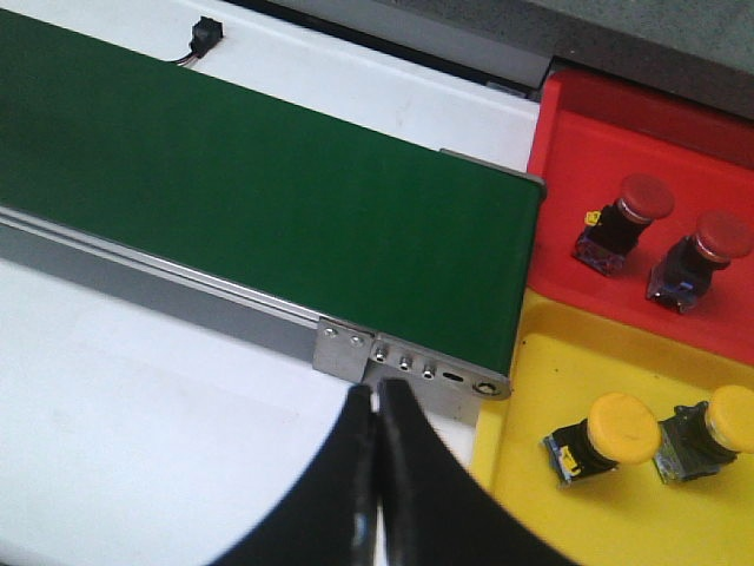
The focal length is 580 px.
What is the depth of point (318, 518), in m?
0.07
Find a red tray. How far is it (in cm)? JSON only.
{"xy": [606, 130], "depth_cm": 53.6}
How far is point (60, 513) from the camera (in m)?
0.32
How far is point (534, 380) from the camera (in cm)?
39.1
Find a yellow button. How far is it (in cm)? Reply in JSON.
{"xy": [621, 427], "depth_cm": 29.8}
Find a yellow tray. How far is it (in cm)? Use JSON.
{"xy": [621, 518], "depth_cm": 34.8}
